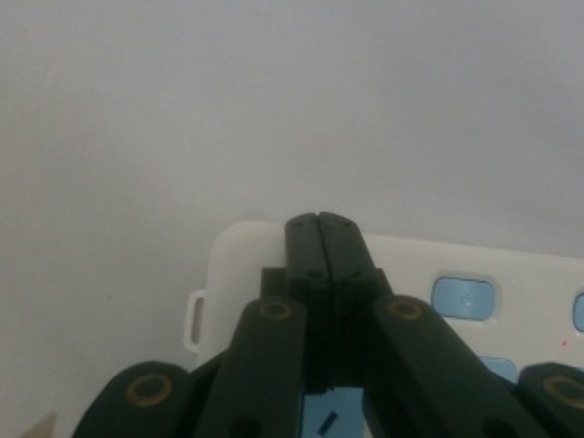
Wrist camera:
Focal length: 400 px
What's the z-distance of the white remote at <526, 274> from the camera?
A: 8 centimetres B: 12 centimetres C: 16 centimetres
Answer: B
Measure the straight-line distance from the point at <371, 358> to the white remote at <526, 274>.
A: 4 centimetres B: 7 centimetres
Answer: B
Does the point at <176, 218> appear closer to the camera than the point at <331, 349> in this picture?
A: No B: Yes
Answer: A
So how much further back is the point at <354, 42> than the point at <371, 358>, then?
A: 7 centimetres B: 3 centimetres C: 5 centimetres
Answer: A
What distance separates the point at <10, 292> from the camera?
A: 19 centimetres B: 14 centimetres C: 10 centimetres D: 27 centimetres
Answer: B
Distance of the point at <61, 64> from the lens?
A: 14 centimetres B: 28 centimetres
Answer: A
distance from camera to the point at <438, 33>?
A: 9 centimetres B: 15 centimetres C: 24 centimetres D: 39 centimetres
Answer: B
